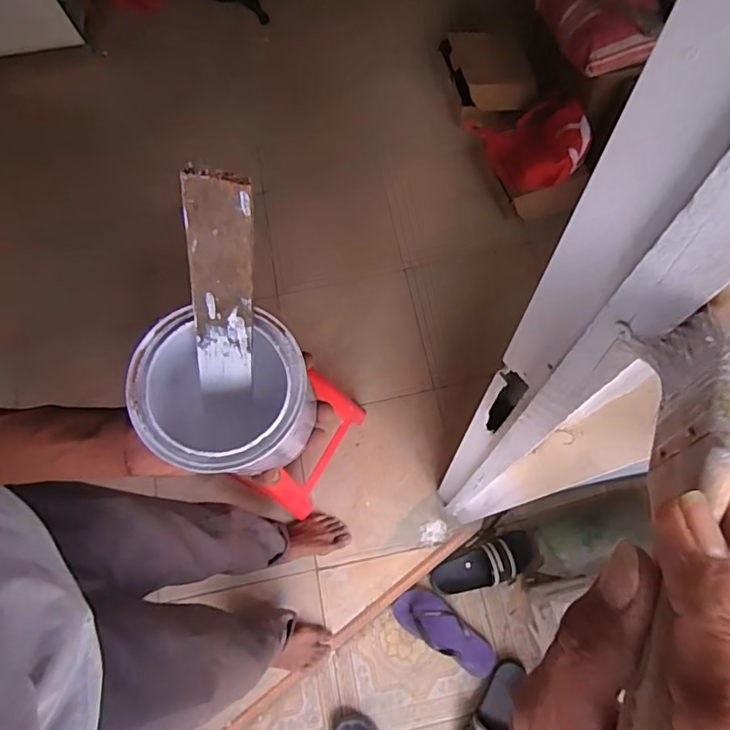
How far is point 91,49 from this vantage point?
2202 mm

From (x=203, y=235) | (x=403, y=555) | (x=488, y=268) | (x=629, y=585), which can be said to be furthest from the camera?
(x=488, y=268)

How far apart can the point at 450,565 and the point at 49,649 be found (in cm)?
101.3

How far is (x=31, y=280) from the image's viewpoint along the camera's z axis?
211.0cm

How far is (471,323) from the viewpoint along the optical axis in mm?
1480

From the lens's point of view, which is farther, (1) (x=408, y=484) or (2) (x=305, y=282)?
(2) (x=305, y=282)

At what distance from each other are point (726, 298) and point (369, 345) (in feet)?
4.57

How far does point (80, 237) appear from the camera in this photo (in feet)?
7.02

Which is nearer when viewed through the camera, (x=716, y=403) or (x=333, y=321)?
(x=716, y=403)

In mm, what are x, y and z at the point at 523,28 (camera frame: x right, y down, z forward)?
(493, -1045, 1532)

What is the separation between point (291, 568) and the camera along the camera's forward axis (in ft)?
4.21

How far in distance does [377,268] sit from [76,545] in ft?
4.04

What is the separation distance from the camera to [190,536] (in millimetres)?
779

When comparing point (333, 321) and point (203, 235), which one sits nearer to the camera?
point (203, 235)

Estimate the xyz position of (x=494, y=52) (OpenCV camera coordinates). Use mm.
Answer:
(417, -999, 1584)

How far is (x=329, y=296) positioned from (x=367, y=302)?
0.13m

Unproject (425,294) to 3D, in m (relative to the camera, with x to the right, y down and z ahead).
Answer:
(0.193, -0.221, 1.572)

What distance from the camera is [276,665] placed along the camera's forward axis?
3.892 feet

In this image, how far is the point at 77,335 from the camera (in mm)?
2154

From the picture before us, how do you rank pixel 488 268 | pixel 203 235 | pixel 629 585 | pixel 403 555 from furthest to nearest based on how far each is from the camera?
pixel 488 268, pixel 403 555, pixel 203 235, pixel 629 585

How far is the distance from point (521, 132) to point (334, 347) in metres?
0.88

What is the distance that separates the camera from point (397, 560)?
126.7 centimetres

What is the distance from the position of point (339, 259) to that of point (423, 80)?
2.994ft
